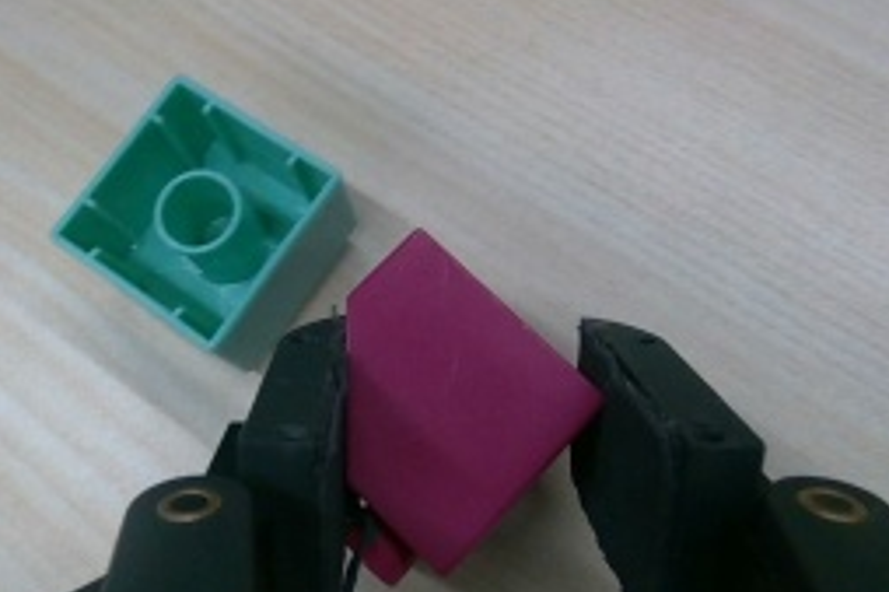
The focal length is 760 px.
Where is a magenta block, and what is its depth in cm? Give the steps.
Position in the image: (470, 404)
Endpoints: (347, 326), (525, 489)
Apparent size = sqrt((525 - 347)**2 + (489 - 326)**2) = 241 px
Actual size ~ 2.8 cm
Distance = focal length * actual size / apparent size = 760 * 2.8 / 241 = 8.8 cm
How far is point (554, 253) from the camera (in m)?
0.129
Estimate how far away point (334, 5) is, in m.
0.144
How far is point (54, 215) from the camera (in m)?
0.139
